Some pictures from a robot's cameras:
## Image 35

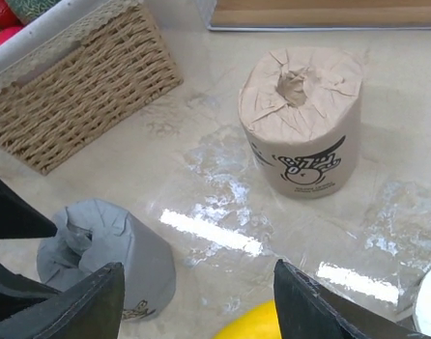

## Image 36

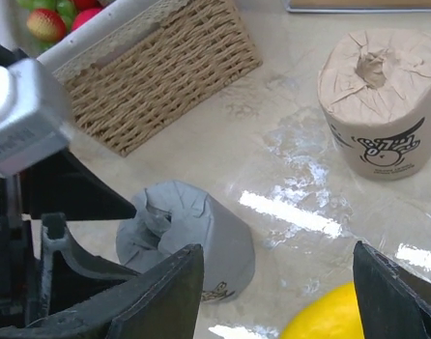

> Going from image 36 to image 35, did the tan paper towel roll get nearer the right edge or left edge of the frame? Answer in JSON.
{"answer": "left edge"}
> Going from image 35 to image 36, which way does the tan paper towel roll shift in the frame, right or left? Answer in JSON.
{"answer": "right"}
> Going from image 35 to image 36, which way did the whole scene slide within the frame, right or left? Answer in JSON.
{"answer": "right"}
